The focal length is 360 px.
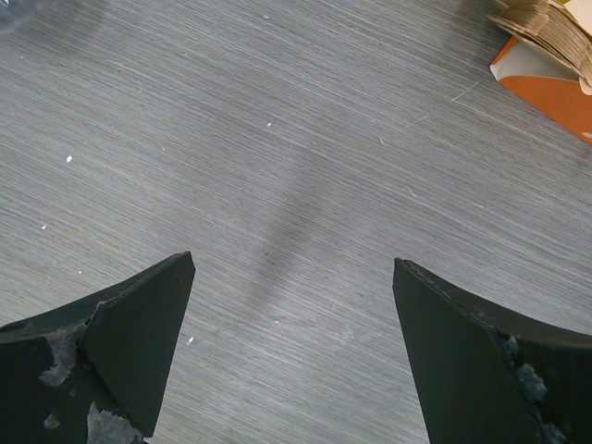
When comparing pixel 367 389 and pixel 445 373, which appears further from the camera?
pixel 367 389

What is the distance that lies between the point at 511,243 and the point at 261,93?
24.4 cm

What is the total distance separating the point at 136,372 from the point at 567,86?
0.296 m

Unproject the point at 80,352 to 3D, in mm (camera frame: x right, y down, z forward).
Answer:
(-45, 27, 75)

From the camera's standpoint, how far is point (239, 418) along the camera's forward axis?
0.305m

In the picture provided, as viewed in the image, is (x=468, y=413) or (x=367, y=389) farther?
(x=367, y=389)

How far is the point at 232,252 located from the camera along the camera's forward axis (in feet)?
0.997

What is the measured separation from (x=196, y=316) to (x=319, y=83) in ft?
0.726

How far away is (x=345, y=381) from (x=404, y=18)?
1.014 ft

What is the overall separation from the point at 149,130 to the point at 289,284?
0.175m

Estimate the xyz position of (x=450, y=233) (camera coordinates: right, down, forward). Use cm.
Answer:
(12.7, 1.0, 30.1)

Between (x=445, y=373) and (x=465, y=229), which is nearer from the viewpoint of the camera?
(x=445, y=373)

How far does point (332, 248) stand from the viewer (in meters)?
0.303

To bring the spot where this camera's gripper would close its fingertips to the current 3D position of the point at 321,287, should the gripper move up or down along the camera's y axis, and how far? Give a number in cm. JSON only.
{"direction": "down", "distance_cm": 3.7}

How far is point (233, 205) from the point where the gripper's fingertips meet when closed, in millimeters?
165

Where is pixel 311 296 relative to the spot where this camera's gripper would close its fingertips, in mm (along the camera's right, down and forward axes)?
(14, 45, 154)

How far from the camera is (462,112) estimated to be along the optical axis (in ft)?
0.985

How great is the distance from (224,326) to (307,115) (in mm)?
190

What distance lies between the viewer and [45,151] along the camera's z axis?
0.305 m

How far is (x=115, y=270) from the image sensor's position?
1.002 feet

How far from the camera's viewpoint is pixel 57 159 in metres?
0.305

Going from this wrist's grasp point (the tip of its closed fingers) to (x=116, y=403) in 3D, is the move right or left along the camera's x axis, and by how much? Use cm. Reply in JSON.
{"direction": "left", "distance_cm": 4.3}

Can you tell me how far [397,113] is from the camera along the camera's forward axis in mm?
301

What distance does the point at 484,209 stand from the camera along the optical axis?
0.301m

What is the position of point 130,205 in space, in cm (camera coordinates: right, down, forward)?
(-14.1, -1.3, 30.5)
